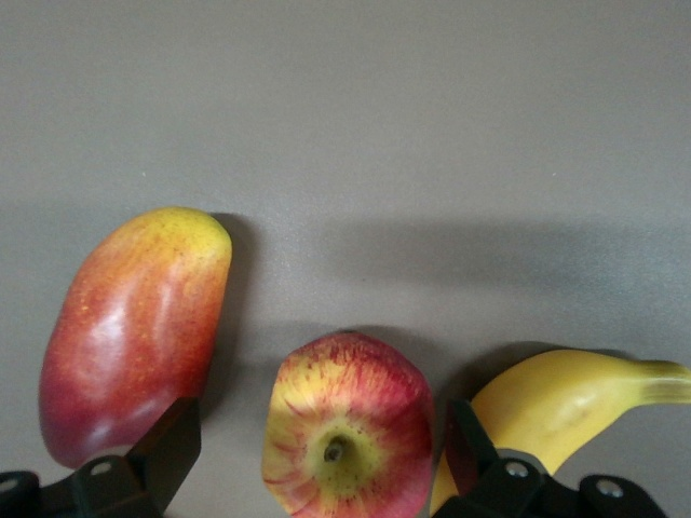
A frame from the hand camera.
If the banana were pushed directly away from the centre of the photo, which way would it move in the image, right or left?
right
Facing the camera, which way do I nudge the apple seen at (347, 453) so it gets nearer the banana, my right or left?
left
